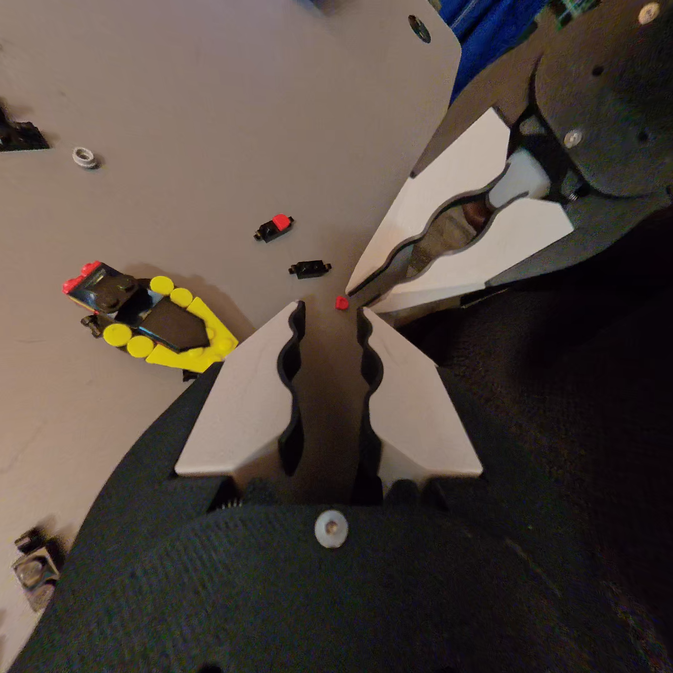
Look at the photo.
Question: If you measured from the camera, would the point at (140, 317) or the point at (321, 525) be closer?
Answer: the point at (321, 525)

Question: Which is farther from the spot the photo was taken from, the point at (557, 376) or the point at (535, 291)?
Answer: the point at (535, 291)

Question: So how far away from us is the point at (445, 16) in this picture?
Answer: 109.0 centimetres

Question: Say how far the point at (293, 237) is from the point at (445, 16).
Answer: 155.8 centimetres

